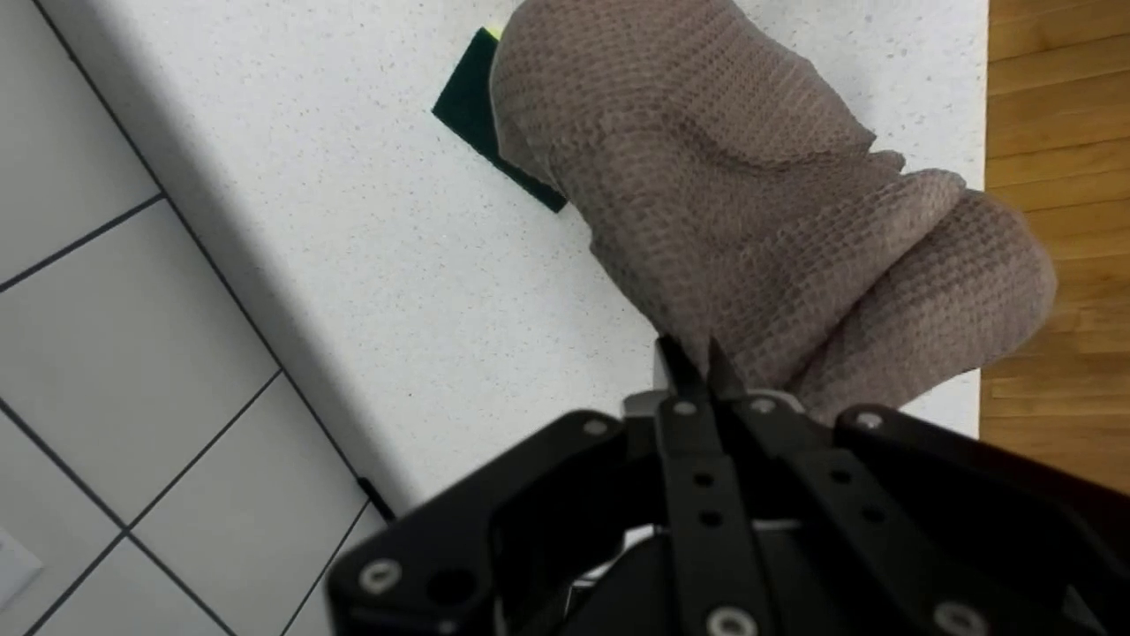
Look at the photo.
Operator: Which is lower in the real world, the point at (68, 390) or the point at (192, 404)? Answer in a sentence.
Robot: It's the point at (192, 404).
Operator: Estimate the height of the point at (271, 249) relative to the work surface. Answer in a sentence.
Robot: It's 0.0 cm up.
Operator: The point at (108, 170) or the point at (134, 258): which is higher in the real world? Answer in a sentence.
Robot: It's the point at (134, 258).
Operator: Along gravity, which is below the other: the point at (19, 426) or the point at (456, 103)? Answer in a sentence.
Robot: It's the point at (456, 103).
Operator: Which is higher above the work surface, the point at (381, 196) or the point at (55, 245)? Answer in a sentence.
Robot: The point at (55, 245) is higher.
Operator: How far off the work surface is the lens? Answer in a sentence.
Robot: It's 40.6 cm up.
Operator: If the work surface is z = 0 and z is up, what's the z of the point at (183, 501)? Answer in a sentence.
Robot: It's 16.0 cm up.
